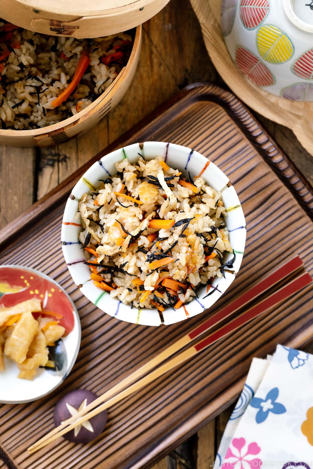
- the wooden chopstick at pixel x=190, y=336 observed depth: 38cm.
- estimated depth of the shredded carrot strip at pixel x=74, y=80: 37cm.
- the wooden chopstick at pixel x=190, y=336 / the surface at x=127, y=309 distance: 7cm.
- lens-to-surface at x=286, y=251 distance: 40cm.
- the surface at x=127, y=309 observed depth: 33cm.
